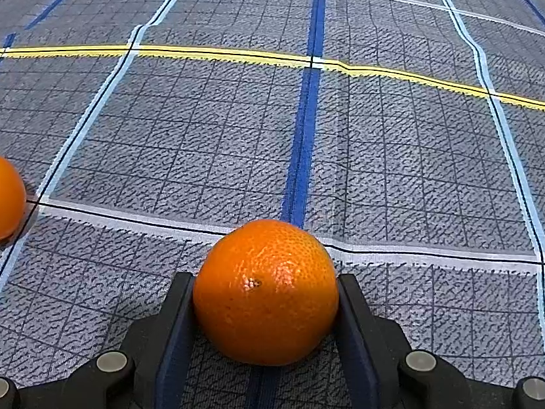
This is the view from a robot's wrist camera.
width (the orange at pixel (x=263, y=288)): 37 mm
